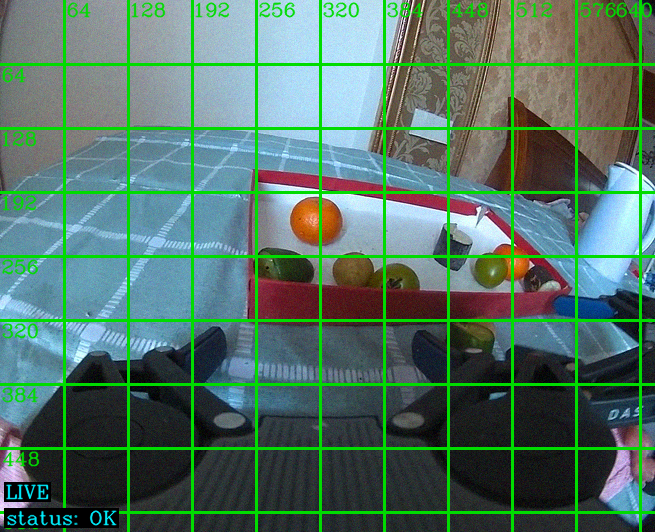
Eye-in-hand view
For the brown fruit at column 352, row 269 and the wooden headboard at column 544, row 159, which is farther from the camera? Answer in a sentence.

My answer is the wooden headboard.

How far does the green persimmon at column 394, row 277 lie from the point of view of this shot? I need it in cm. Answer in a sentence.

That's 18.7 cm.

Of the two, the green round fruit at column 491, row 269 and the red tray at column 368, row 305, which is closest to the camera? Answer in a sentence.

That's the red tray.

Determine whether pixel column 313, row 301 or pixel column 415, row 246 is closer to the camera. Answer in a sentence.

Pixel column 313, row 301 is nearer.

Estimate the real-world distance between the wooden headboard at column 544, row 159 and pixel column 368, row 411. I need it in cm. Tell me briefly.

Straight line: 151.7 cm.

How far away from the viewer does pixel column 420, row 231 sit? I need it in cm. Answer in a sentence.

It's roughly 33.4 cm from the lens.

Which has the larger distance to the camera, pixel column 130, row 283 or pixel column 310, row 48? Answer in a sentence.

Pixel column 310, row 48 sits farther back.

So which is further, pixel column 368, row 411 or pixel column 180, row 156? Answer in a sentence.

That would be pixel column 180, row 156.

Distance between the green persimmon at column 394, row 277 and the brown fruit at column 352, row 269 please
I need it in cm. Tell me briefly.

approx 2.9 cm

